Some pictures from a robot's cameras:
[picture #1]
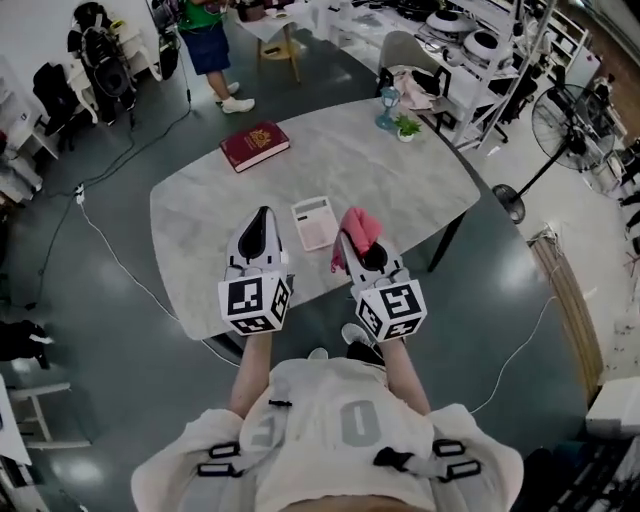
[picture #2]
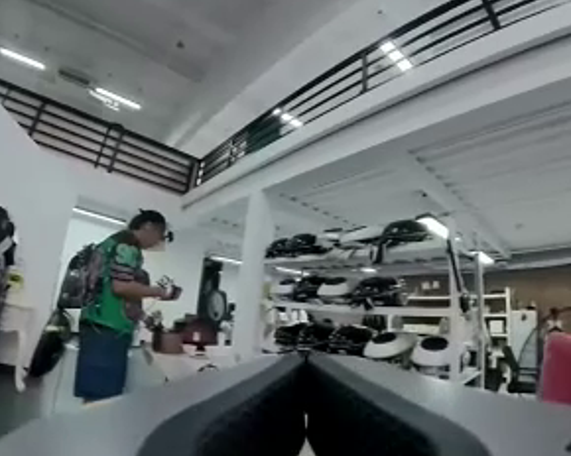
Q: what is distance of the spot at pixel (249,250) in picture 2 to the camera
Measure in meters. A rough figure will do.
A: 3.1 m.
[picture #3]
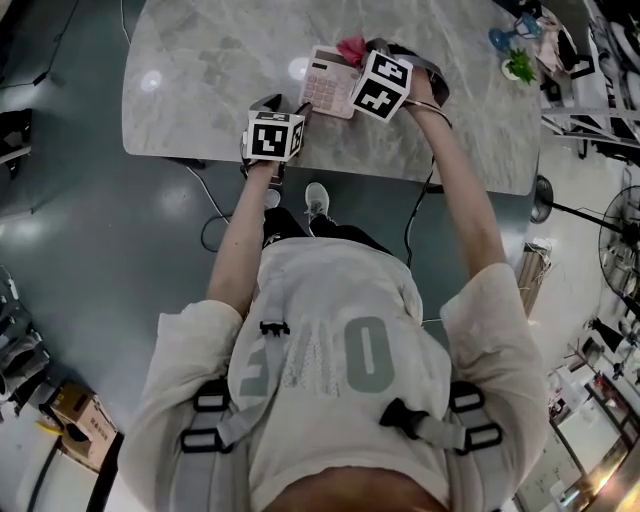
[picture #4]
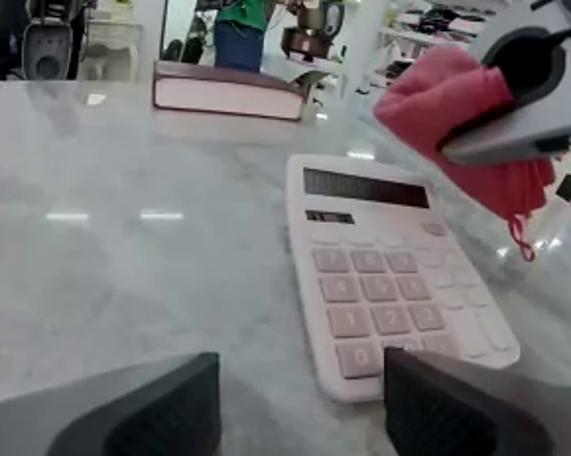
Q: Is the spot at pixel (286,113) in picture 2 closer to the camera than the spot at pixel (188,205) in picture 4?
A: Nope.
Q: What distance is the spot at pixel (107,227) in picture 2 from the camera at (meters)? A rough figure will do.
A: 5.1 m.
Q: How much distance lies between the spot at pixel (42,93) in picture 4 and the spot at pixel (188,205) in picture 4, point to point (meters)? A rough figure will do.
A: 0.4 m.
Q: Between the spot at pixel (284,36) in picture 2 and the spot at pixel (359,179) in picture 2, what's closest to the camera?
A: The spot at pixel (359,179) in picture 2.
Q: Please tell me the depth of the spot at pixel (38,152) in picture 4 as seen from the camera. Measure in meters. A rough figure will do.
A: 0.2 m.
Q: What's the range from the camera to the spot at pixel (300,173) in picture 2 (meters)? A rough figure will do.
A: 2.8 m.
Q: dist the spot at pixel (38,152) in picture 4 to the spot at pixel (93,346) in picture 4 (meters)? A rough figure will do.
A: 0.2 m.
